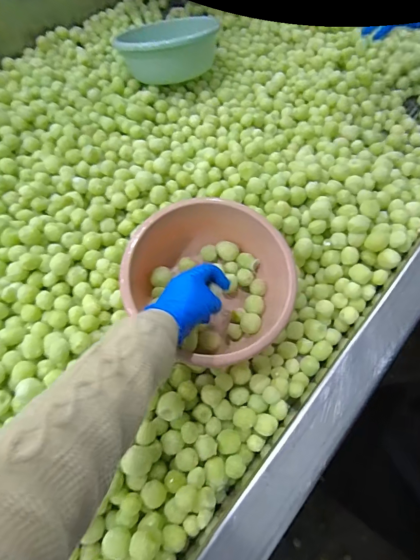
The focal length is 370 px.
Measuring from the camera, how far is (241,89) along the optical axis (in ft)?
2.829

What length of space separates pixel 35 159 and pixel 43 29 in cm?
45.5

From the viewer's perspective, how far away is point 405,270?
49.6cm

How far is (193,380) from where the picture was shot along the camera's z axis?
540 mm

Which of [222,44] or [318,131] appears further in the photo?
[222,44]

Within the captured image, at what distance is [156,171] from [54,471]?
547 millimetres

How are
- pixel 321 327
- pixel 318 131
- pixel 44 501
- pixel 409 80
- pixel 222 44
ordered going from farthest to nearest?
pixel 222 44
pixel 409 80
pixel 318 131
pixel 321 327
pixel 44 501

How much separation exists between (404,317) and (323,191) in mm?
275

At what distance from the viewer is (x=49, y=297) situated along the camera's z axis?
22.42 inches

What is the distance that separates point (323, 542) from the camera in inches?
41.57

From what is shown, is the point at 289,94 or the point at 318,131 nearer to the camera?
the point at 318,131

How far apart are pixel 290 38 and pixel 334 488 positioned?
4.101ft

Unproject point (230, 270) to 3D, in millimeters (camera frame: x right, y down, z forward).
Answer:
(33, -16, 589)

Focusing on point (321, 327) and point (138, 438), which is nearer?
point (138, 438)

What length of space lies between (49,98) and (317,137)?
574mm

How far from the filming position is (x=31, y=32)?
95.3 cm

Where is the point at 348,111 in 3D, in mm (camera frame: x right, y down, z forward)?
(296, -360, 794)

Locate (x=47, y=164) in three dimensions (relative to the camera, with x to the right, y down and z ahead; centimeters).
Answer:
(-31.0, -22.2, 71.1)

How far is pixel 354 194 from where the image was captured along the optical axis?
639mm

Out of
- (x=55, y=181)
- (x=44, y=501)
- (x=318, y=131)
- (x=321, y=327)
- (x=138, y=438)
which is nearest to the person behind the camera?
(x=44, y=501)

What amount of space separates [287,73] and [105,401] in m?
0.860

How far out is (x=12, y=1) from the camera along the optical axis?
878 millimetres

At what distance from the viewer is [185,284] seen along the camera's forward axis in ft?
1.552
